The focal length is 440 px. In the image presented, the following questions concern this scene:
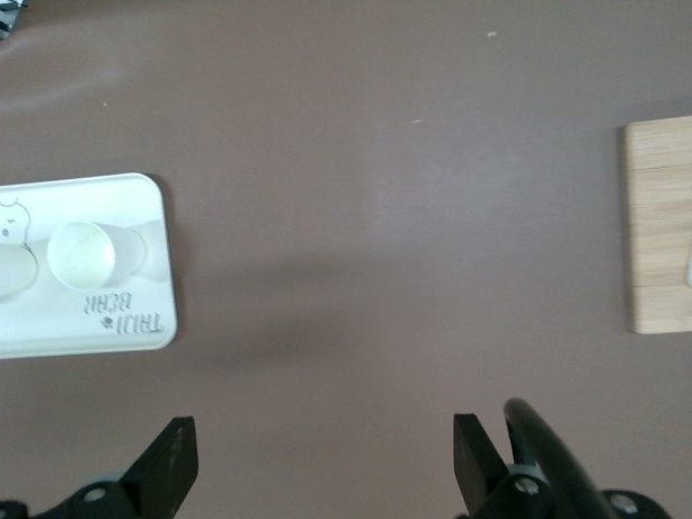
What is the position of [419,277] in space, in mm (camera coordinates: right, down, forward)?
(88, 22, 523)

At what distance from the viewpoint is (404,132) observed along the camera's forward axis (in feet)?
1.68

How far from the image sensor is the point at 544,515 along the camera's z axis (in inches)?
3.66

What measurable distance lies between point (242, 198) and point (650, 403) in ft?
1.80

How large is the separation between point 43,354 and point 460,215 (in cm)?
57.0

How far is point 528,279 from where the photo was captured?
1.672 ft

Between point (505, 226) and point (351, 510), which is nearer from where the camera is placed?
point (505, 226)

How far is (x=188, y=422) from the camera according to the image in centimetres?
14.5

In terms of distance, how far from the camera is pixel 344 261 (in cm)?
53.0

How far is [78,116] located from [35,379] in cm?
35.3

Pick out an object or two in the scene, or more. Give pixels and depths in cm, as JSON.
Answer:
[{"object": "tray", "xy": [58, 330], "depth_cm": 57.6}]

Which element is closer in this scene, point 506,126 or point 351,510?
point 506,126

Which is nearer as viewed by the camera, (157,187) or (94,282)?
(94,282)

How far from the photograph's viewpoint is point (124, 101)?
54.2 centimetres

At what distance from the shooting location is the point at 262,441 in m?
0.56

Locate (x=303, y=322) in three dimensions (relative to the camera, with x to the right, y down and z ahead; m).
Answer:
(-0.052, 0.078, 0.541)

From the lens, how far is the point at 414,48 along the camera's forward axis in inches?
19.79

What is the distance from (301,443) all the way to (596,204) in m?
0.46
